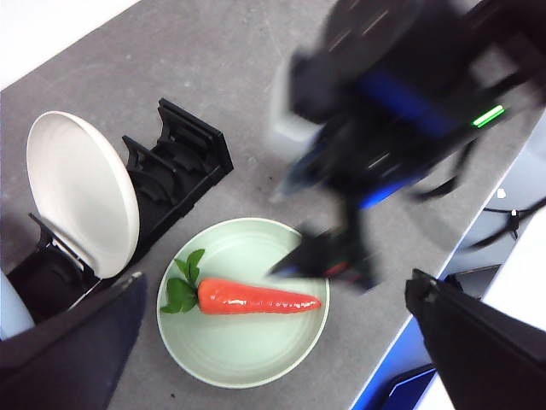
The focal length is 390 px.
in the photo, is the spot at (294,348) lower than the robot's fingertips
yes

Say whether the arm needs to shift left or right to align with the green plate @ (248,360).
left

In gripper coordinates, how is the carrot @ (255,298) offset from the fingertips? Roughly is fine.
left 3 centimetres, down 18 centimetres and forward 26 centimetres

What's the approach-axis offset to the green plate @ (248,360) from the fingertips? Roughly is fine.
23 centimetres

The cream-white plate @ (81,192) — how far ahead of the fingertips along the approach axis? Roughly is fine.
34 centimetres

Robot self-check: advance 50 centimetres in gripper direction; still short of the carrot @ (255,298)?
no

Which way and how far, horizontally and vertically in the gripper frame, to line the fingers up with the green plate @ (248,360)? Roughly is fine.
left 3 centimetres and down 24 centimetres

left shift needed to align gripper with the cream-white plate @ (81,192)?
yes

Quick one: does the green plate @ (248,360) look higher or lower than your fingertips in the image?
lower

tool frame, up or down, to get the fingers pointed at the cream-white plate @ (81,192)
down

